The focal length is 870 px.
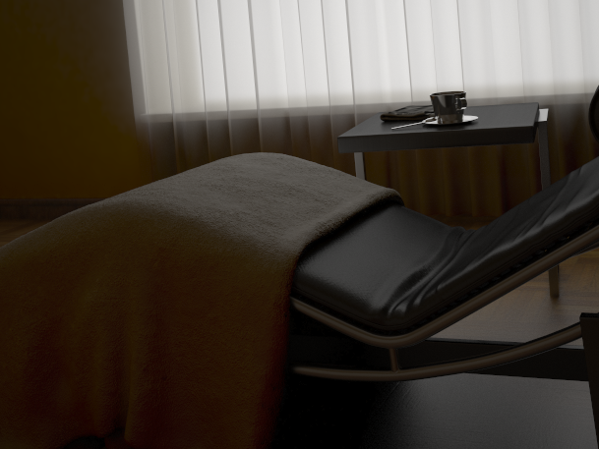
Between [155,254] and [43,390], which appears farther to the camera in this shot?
[43,390]

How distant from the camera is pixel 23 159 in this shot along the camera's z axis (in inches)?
169

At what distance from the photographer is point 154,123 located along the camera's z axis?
12.4ft

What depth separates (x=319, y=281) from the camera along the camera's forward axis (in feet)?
5.10

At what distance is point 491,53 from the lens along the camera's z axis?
3.07m

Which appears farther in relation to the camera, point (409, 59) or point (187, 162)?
point (187, 162)

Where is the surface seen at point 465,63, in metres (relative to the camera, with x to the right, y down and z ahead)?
(0.61, -0.59, 3.12)

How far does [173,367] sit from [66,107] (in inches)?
107

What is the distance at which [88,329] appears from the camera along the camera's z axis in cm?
171

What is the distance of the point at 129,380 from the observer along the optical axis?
1.69 m

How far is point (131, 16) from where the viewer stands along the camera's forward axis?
373 centimetres

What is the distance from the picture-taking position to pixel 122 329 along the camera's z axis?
1.67m

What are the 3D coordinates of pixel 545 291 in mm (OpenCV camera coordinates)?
(698, 191, 2476)

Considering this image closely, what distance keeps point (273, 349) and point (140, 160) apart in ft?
8.17

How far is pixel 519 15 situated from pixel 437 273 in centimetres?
163

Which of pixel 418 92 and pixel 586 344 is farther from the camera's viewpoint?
pixel 418 92

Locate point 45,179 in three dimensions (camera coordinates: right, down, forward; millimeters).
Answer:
(-1197, -222, 4251)

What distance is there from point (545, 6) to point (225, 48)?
1.31 m

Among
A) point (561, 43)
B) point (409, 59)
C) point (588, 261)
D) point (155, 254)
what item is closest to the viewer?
point (155, 254)

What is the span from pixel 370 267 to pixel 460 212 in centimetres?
174

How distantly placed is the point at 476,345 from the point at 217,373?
0.50 metres

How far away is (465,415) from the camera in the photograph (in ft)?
5.95

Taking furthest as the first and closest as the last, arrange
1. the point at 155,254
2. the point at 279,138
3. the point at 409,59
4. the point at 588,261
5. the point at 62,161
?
the point at 62,161, the point at 279,138, the point at 409,59, the point at 588,261, the point at 155,254
